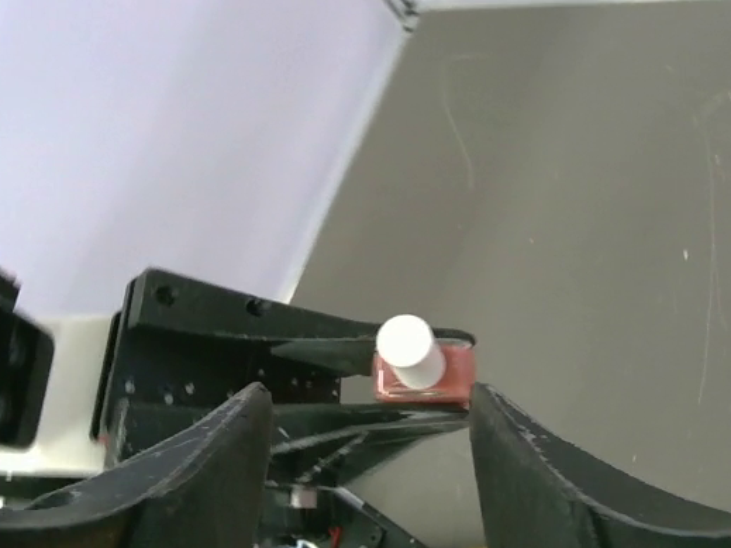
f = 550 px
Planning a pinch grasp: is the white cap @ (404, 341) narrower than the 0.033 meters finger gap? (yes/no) Yes.
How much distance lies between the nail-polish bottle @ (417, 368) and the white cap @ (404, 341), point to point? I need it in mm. Roughly 12 millimeters.
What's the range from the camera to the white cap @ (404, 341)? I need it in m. Roughly 0.161 meters.
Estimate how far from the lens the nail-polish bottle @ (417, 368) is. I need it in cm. Roughly 16.9 centimeters.
